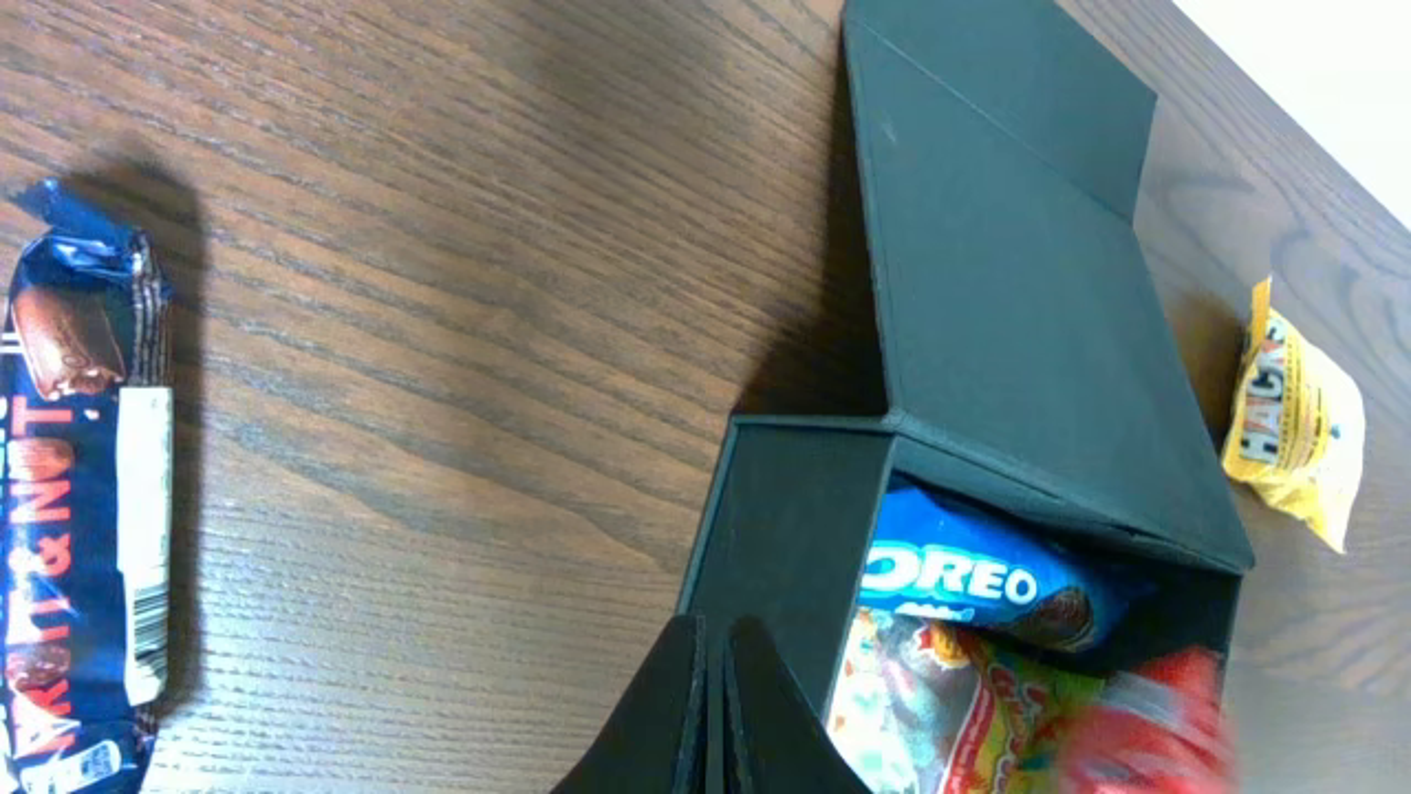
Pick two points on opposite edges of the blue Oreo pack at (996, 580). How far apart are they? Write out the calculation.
Actual size ≈ 4.0 cm
Edges: (986, 627), (1010, 521)
Apparent size = √((1010 − 986)² + (627 − 521)²) = 109 px
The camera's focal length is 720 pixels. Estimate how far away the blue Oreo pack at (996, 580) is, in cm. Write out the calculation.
Depth = focal length × actual size ÷ apparent size = 720 × 4.0 ÷ 109 = 26.4 cm
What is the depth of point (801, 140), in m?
0.273
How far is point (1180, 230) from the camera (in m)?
0.399
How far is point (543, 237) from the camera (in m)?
0.225
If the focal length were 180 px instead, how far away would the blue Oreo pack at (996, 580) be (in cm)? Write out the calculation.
Depth = focal length × actual size ÷ apparent size = 180 × 4.0 ÷ 109 = 6.6 cm
